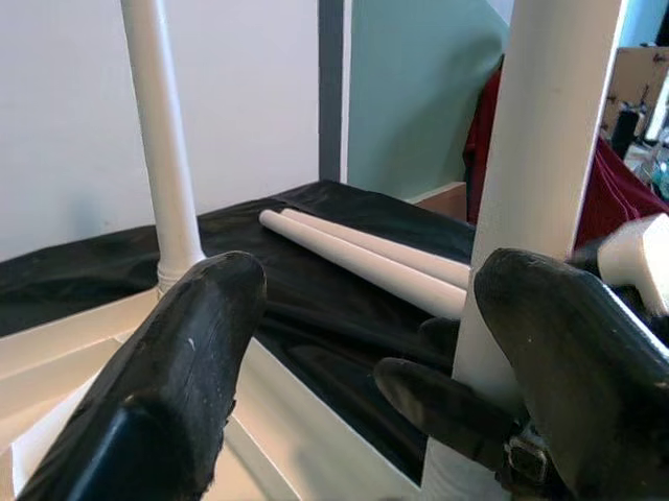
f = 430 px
**Question:** Work out how far the spot at [296, 319] is from the camera's viewpoint. Give it in cm.
**Answer:** Depth: 41.6 centimeters.

**Question:** Work out how far the spot at [562, 285] is from the spot at [165, 210]. Give it in cm.
**Answer:** I get 32.0 centimeters.

**Question:** Range to the spot at [564, 204] in cm?
**Answer:** That's 12.9 centimeters.

**Question:** Depth of the spot at [165, 210] from the viewer in cm?
**Answer:** 33.6 centimeters.

